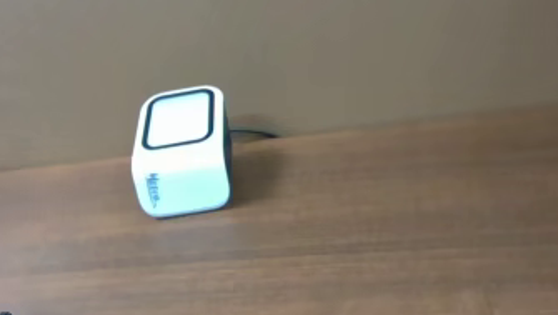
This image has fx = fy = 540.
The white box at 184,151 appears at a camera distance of 0.51 m.
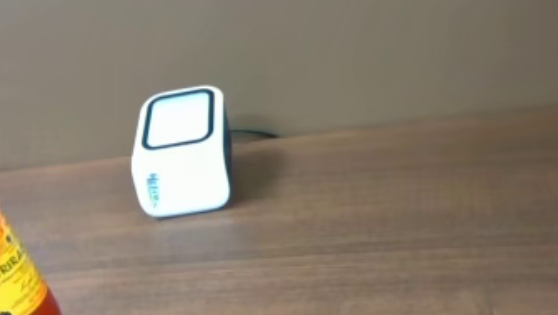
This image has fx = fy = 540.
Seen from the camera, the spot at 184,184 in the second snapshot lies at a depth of 0.51 m.
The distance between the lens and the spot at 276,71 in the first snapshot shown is 0.61 m.
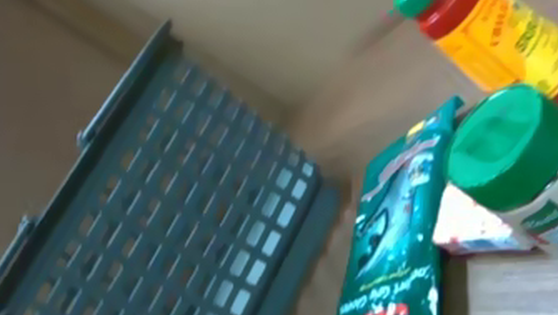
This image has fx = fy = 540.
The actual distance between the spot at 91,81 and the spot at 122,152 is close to 0.61 m.
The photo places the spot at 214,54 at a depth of 1.12 m.
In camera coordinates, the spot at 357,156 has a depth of 0.67 m.
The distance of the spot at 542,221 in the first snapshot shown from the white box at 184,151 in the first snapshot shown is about 0.31 m.
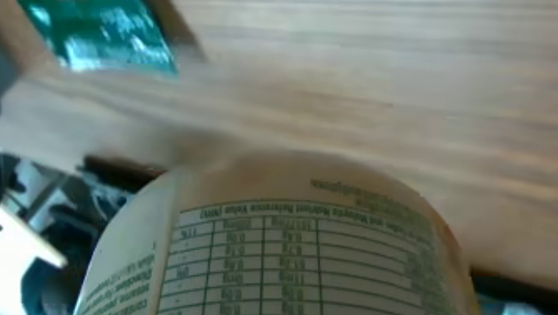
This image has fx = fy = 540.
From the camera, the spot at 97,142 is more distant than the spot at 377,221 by 0.48 m.
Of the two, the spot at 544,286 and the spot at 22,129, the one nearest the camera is the spot at 544,286.
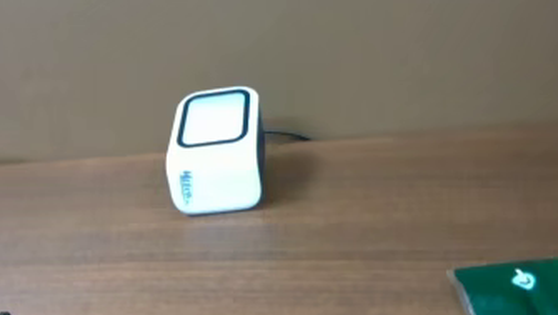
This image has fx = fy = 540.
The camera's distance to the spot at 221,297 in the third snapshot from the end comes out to 0.57 m.
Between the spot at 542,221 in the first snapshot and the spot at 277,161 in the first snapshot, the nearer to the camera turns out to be the spot at 542,221 in the first snapshot.
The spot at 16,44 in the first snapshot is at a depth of 0.63 m.
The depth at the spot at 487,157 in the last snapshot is 0.54 m.
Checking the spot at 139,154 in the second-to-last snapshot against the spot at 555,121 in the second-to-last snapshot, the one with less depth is the spot at 555,121 in the second-to-last snapshot.
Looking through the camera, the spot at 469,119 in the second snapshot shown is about 0.60 m away.
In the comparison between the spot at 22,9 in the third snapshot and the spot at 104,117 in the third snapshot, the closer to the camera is the spot at 104,117 in the third snapshot.
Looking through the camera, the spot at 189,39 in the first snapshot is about 0.61 m away.
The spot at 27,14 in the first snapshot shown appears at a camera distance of 0.61 m.
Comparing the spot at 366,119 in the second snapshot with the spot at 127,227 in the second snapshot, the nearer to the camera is the spot at 127,227 in the second snapshot.
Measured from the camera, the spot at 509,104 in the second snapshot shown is 0.60 m away.
